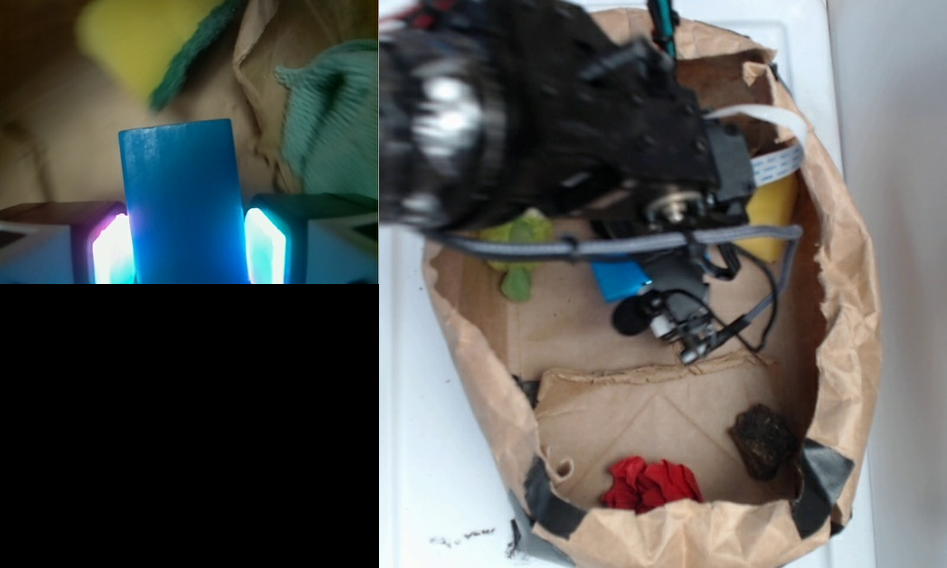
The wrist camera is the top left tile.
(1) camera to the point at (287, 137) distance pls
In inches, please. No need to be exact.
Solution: About 3 inches.
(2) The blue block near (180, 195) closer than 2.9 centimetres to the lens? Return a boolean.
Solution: False
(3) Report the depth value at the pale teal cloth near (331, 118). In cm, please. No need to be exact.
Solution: About 7 centimetres.
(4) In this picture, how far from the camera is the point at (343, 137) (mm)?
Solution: About 70 millimetres.
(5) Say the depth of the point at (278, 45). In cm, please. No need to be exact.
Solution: About 8 centimetres.
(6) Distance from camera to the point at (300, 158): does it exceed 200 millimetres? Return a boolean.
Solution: False
